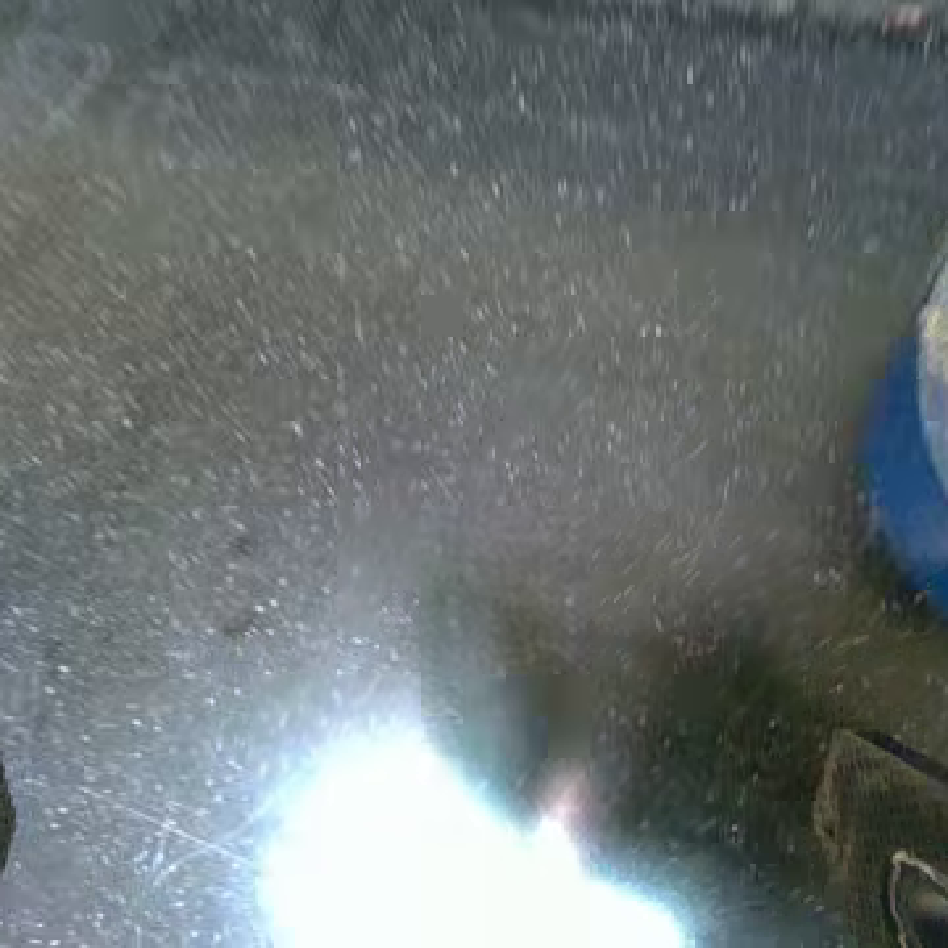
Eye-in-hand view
- Sideways distance, fingertips to the blue tape roll near (936, 501)?
- 7.7 cm to the right.
- how far ahead of the gripper tips is the blue tape roll near (936, 501) along its axis
- ~4.0 cm.
- In the camera on the hand, the blue tape roll near (936, 501) is how much up or down from the gripper center line?
- 1.0 cm up.
